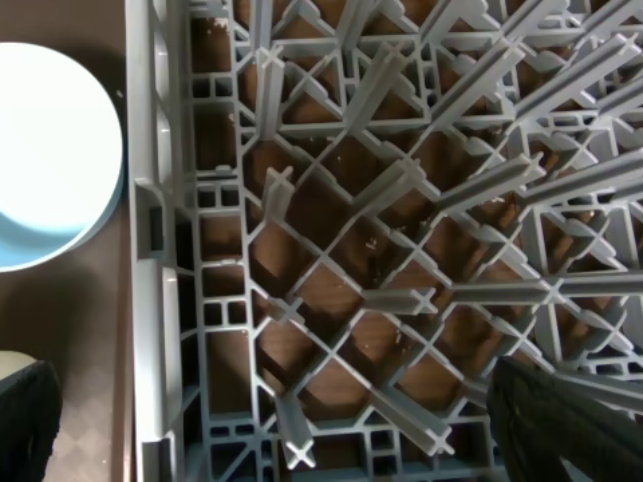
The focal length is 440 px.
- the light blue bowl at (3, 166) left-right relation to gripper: Left.
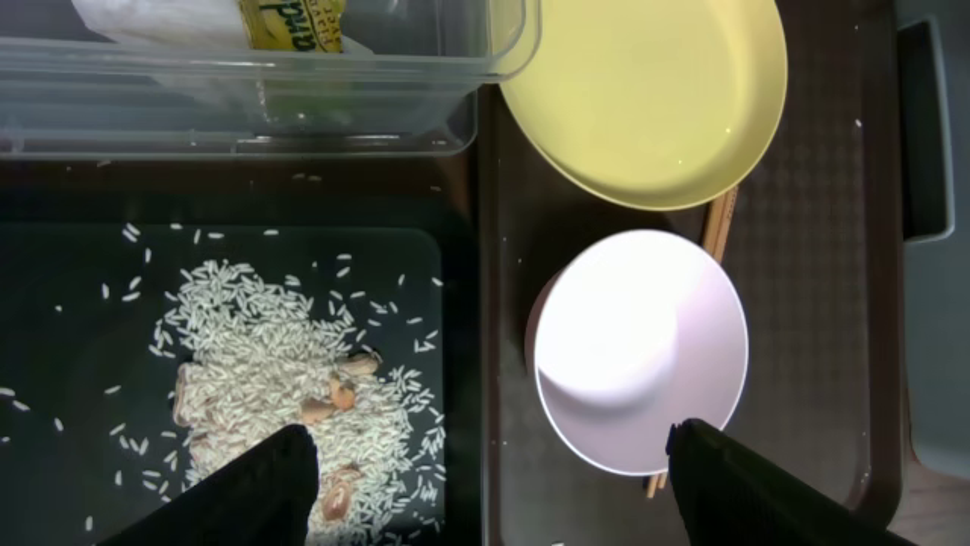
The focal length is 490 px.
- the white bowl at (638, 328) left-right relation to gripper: Right.
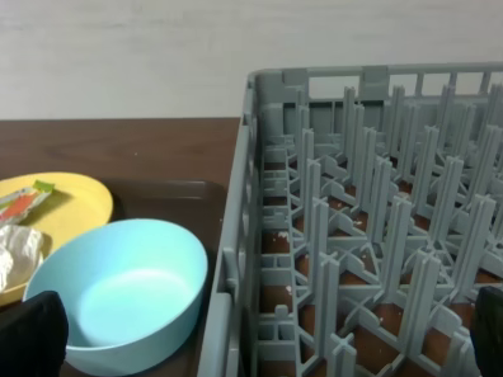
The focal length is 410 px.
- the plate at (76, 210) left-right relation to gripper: Left.
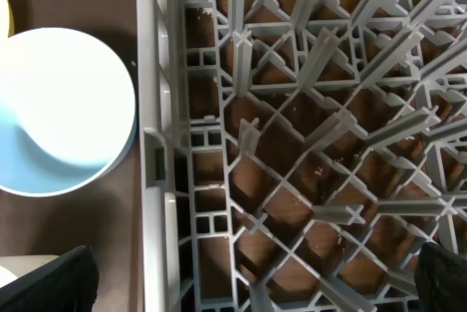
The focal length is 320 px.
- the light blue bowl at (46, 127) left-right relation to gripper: Left.
